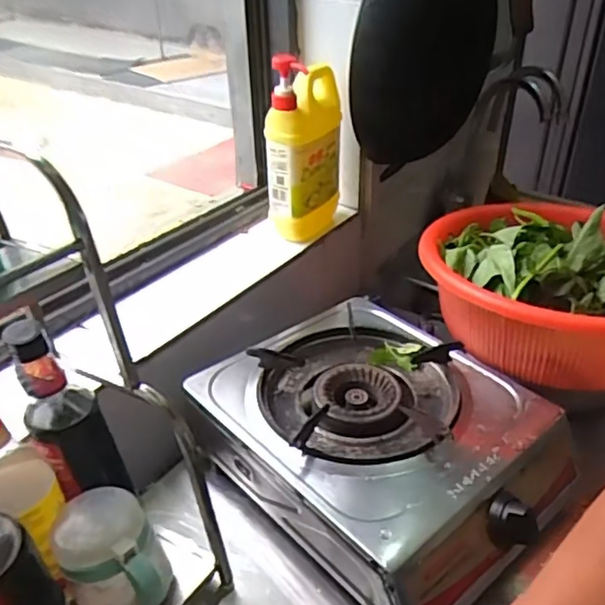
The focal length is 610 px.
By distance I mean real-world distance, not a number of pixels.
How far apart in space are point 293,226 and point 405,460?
421 mm

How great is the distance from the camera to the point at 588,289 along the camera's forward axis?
722mm

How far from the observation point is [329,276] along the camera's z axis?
3.303 feet

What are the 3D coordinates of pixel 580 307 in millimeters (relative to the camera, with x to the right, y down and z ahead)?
(342, 7, 732)

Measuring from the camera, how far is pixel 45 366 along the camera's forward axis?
55.8cm

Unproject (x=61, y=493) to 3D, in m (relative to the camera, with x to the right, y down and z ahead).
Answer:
(-0.216, 0.172, 0.559)

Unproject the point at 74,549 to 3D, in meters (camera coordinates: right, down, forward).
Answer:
(-0.188, 0.206, 0.513)

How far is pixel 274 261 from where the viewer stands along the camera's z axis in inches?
39.04

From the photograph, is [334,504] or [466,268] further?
[466,268]

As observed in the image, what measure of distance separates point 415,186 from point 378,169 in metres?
0.220

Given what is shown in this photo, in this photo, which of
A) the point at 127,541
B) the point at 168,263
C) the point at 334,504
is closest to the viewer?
the point at 127,541

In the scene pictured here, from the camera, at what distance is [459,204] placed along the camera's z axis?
1266 mm

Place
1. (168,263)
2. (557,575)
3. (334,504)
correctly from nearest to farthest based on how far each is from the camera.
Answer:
(557,575)
(334,504)
(168,263)

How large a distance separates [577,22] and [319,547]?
2.550 m

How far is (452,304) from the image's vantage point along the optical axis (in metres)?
0.733

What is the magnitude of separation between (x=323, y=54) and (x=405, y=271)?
1.399 ft

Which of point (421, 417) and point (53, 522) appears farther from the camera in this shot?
point (421, 417)

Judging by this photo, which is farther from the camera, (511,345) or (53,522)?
(511,345)

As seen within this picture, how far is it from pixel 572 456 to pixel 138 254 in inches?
24.41

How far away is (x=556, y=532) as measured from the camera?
0.623 meters

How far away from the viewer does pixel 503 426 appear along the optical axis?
2.094 feet

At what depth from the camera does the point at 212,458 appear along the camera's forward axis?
724mm

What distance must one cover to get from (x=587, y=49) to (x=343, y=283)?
2086mm
